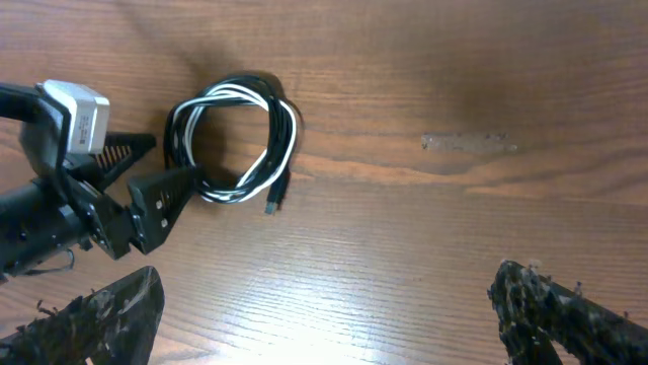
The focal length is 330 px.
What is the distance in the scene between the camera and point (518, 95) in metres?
0.292

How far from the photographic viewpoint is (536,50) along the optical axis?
29.4 centimetres

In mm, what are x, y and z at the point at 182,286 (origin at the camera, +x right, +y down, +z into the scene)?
(-143, 109, 340)

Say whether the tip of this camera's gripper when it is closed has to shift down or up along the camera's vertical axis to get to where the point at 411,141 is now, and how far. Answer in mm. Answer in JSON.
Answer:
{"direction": "up", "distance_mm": 72}

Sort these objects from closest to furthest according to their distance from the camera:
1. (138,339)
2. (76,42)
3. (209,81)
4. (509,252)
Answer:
1. (138,339)
2. (509,252)
3. (209,81)
4. (76,42)

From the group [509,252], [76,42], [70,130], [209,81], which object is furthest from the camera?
[76,42]

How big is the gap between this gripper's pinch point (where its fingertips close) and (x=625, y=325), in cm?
6.6

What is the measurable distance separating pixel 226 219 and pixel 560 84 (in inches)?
13.23

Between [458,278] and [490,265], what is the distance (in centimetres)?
2.9

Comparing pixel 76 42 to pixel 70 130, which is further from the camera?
pixel 76 42

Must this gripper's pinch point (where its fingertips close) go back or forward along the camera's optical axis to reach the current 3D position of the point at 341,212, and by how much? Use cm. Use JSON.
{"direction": "forward", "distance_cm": 21.9}

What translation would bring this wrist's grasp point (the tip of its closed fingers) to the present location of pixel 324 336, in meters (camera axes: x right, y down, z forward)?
(0.004, 0.108, 0.208)

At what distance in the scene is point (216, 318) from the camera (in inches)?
12.90

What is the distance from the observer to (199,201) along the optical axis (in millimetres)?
348

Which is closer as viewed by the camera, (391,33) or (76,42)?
(391,33)

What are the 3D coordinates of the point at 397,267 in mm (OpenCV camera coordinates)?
(69, 78, 296)

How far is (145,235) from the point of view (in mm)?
267

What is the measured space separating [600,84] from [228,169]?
351mm

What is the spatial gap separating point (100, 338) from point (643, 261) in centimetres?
35.5

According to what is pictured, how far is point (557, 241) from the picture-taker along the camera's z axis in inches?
10.65

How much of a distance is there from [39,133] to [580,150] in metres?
0.412

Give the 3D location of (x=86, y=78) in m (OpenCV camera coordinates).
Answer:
(-0.291, -0.127, 0.404)

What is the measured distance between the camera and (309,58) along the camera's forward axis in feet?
1.121

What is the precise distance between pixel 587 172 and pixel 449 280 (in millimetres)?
146

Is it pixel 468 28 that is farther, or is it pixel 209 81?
pixel 209 81

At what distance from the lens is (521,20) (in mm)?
300

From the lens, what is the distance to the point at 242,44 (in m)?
0.361
